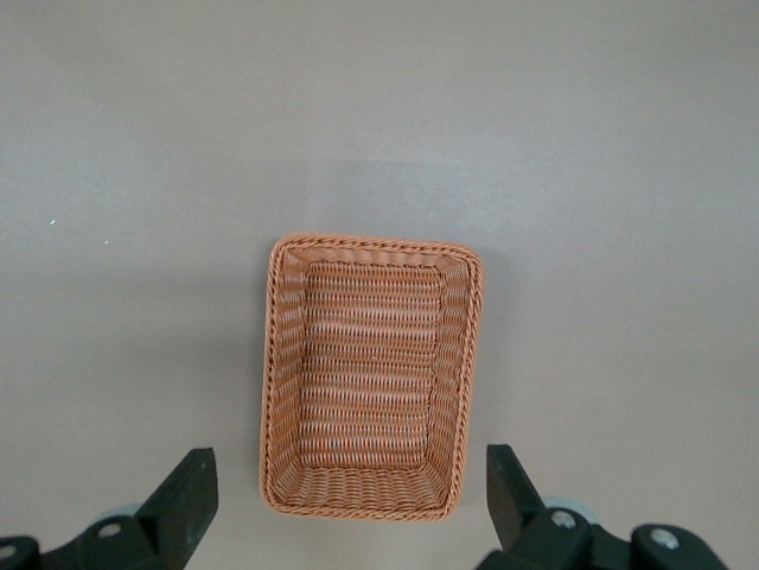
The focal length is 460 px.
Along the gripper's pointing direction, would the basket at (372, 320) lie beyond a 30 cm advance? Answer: yes
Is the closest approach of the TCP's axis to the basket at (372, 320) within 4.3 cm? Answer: yes
